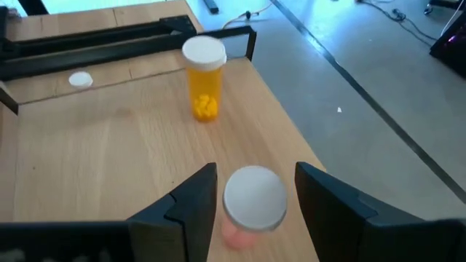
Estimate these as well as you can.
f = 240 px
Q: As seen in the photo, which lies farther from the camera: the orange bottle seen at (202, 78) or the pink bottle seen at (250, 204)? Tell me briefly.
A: Farther: the orange bottle
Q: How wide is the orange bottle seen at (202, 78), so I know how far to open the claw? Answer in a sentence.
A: I'd put it at 1.0 inches.
